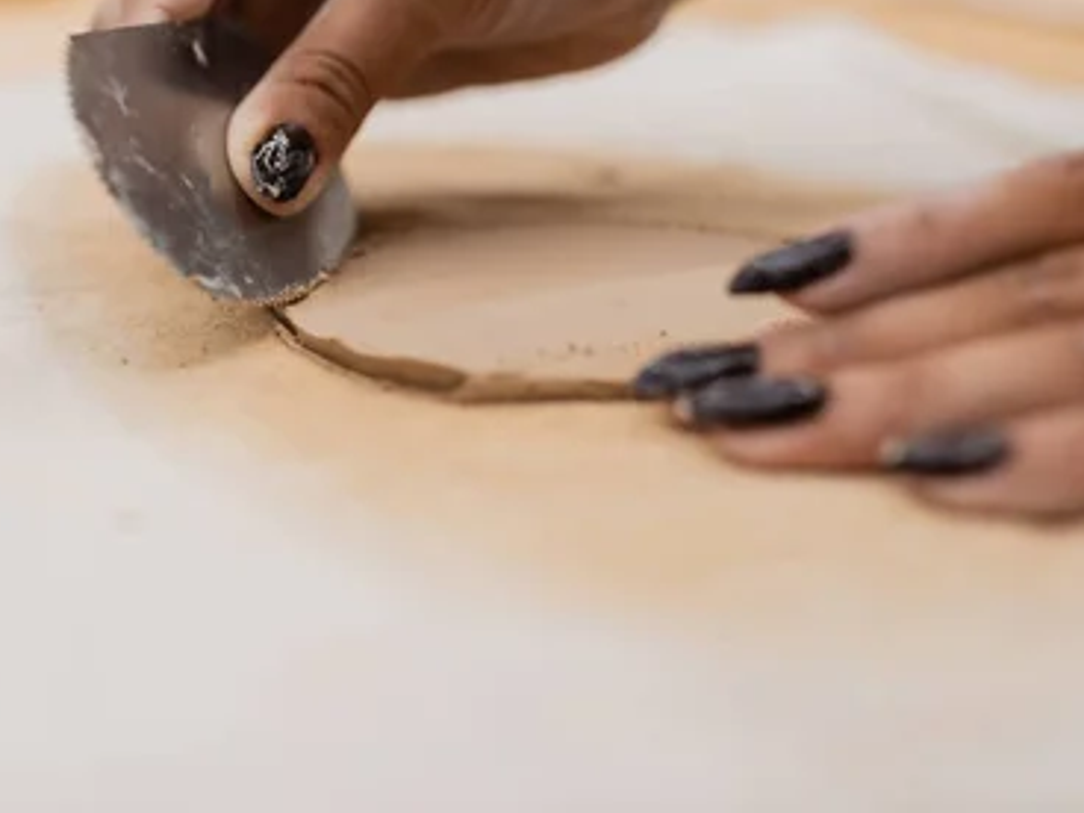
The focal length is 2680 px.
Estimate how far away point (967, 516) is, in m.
0.520
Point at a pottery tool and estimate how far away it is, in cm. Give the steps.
Position in the image: (187, 160)
Edges: (101, 30), (298, 296)
Size in the image = √((298 - 101)² + (296 - 30)²) = 331 px
Actual size ≈ 7.5 cm
Depth = focal length · actual size / size in the image = 2680 · 7.5 / 331 = 60.7 cm
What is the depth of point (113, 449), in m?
0.557
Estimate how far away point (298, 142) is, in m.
0.615
